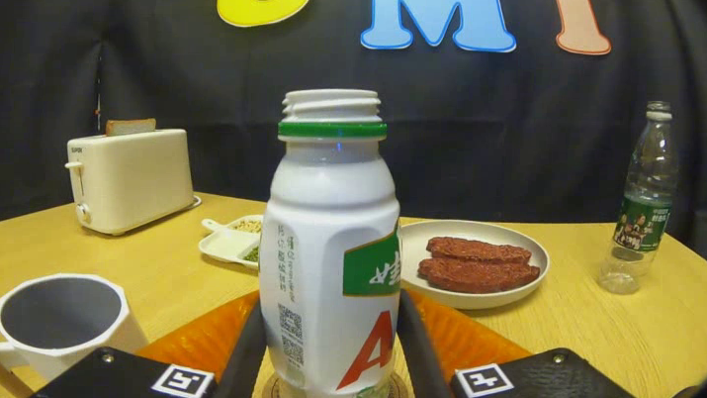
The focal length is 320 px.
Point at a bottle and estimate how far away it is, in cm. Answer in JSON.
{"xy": [330, 265], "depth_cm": 9.2}
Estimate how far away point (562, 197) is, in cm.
54.9
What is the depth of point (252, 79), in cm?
68.7
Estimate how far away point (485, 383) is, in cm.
5.9
